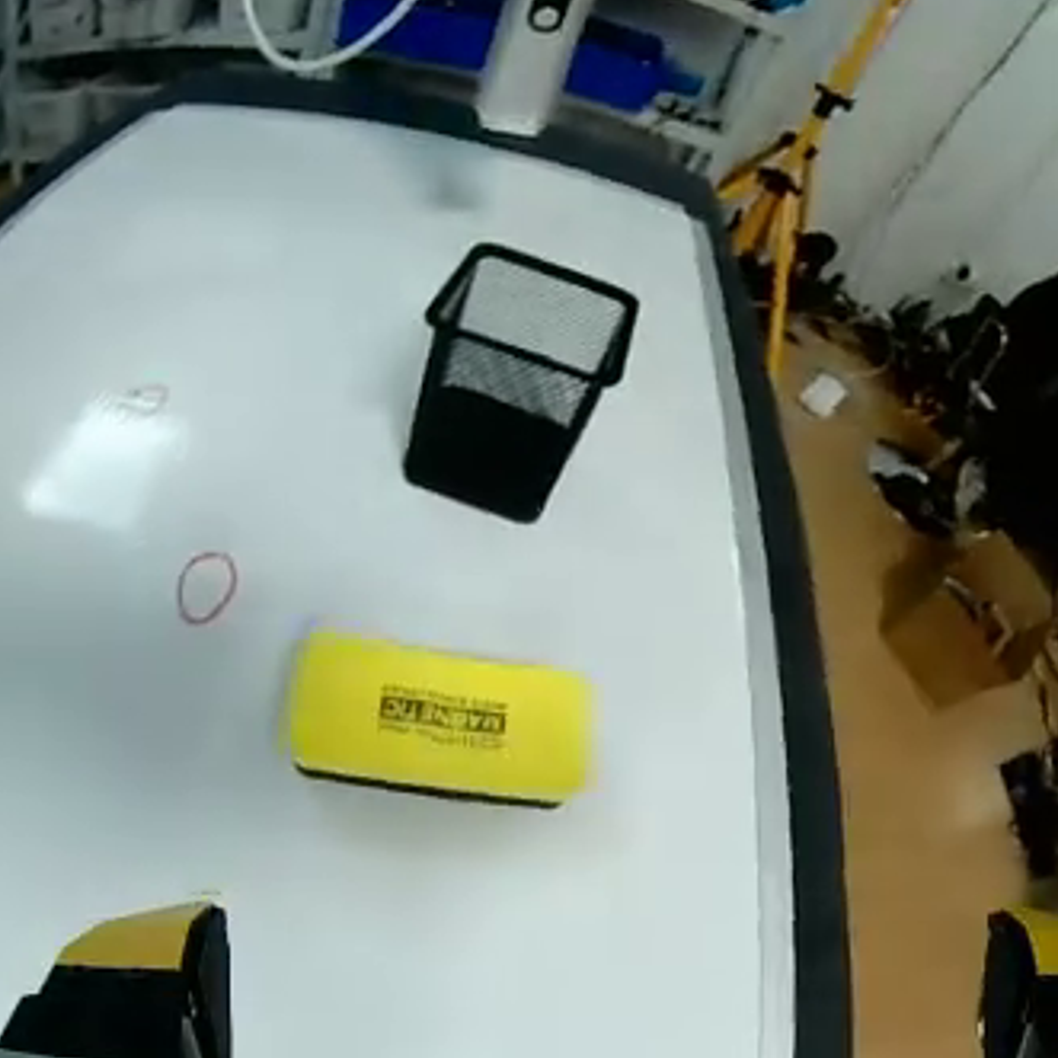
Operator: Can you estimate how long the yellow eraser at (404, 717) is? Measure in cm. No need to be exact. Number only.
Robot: 11
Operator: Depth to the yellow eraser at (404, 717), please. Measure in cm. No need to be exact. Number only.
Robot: 23
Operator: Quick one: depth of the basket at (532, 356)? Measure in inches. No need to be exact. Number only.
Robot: 9
